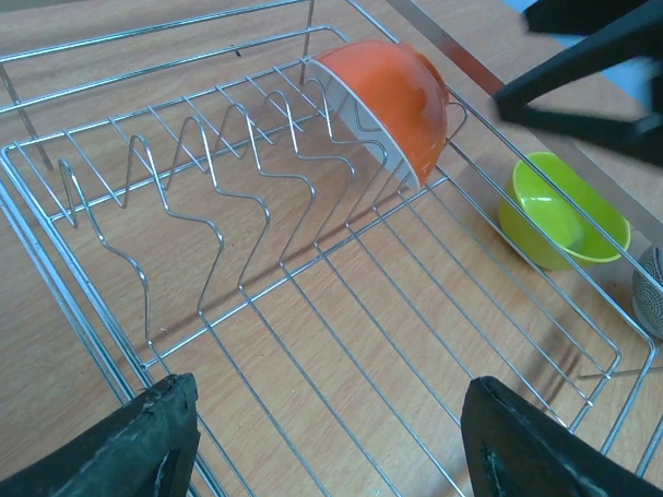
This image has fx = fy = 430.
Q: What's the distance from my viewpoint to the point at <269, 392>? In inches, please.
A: Estimated at 10.3 inches.
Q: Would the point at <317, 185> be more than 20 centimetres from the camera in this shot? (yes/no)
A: Yes.
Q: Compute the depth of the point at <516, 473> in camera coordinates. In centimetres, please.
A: Its depth is about 7.0 centimetres.
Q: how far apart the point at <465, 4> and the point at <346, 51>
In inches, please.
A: They're about 16.9 inches apart.
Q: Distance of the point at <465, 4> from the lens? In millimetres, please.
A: It's 599 millimetres away.
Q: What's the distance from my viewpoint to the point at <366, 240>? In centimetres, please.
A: Maybe 34.2 centimetres.
